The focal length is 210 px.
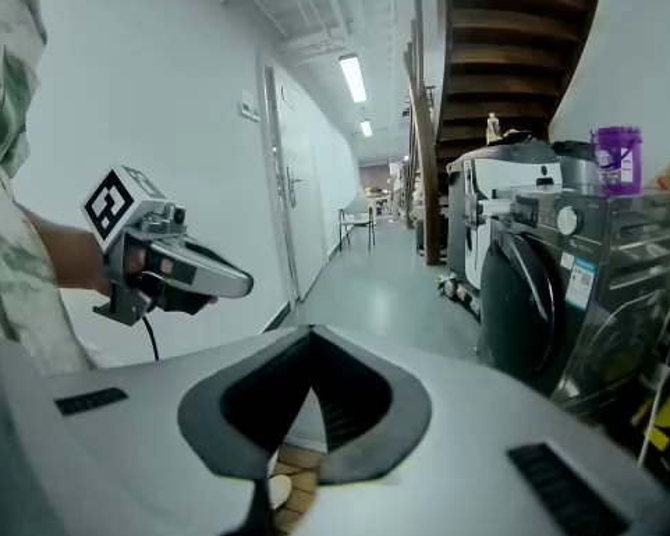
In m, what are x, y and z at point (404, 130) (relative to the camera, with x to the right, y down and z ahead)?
(1.482, -2.702, 3.578)

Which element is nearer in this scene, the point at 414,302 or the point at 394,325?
the point at 394,325

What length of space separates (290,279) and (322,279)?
0.695 m

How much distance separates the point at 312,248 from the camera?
2239mm

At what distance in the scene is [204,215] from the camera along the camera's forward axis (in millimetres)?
883

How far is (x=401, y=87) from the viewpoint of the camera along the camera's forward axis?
2.574 meters

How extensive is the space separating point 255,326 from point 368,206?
8.549ft

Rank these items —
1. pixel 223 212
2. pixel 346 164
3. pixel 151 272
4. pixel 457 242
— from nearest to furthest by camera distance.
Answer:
pixel 151 272
pixel 223 212
pixel 457 242
pixel 346 164

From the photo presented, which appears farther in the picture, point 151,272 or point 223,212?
point 223,212

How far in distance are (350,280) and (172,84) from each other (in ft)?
7.244

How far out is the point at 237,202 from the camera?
111.8 cm

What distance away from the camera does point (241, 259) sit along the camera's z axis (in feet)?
3.911

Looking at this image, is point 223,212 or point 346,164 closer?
point 223,212

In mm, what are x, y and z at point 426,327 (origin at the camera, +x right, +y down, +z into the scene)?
(634, 425, 1430)

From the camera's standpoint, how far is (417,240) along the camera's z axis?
2.818m

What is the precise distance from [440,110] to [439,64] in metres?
0.423

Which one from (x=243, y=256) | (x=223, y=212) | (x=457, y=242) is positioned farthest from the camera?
(x=457, y=242)

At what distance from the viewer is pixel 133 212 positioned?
0.462ft

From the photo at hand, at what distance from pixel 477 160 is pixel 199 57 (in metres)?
1.721

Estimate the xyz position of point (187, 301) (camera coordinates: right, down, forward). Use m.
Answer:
(-0.178, 0.048, 0.224)

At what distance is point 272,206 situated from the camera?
150.0 centimetres

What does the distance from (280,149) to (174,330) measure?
1444mm

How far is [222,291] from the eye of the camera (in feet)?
0.646
